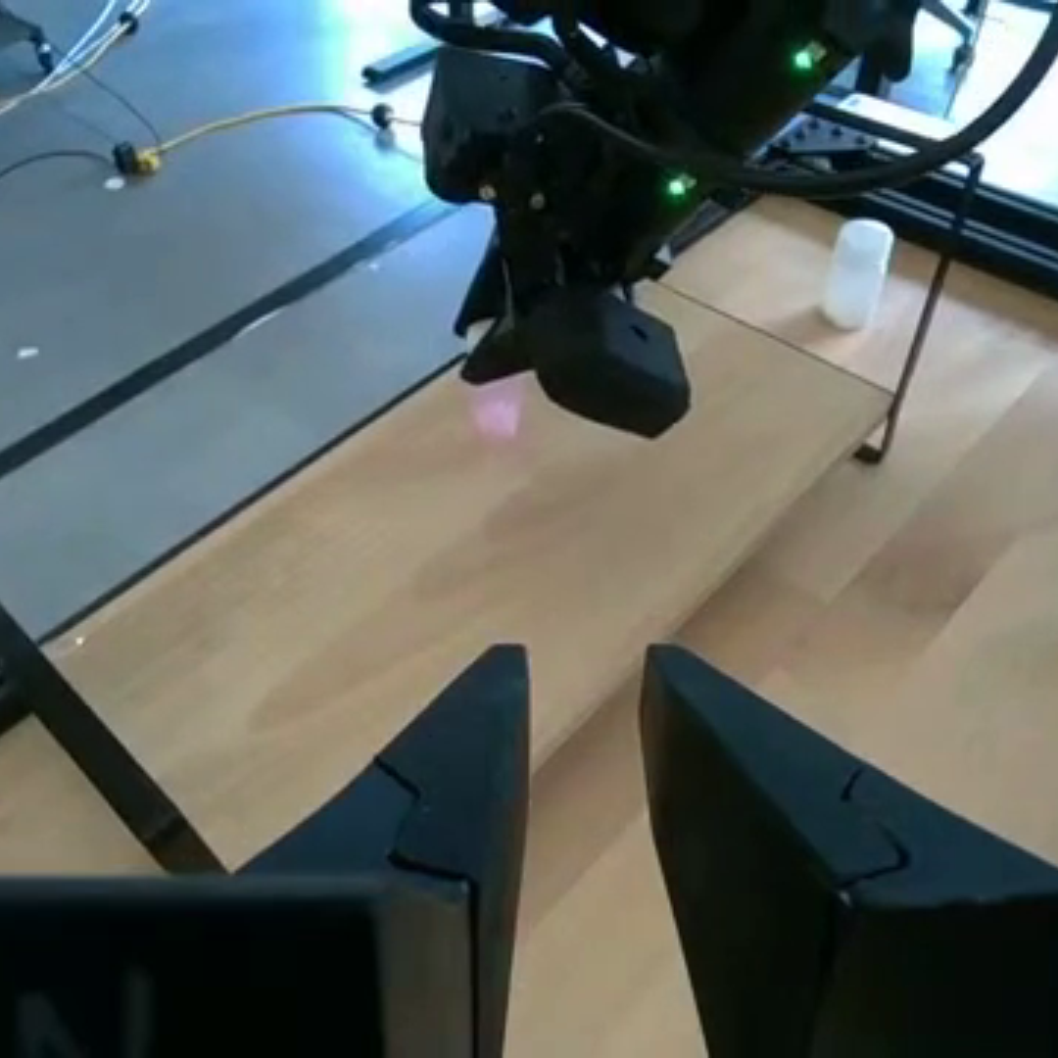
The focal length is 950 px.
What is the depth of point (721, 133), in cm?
32.9
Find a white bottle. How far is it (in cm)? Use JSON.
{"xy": [859, 260], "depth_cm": 58.5}
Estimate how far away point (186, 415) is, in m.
1.947
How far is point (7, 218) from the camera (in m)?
2.524
